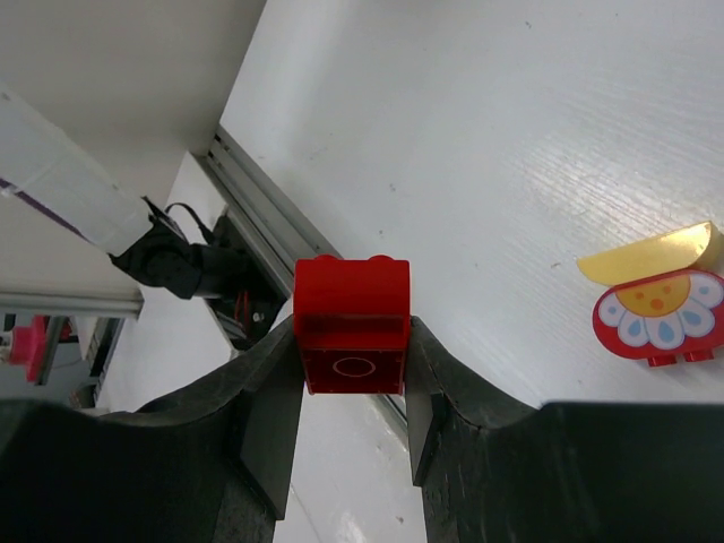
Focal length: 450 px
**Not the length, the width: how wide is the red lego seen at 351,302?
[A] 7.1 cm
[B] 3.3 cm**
B

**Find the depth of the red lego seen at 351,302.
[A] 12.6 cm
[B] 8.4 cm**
A

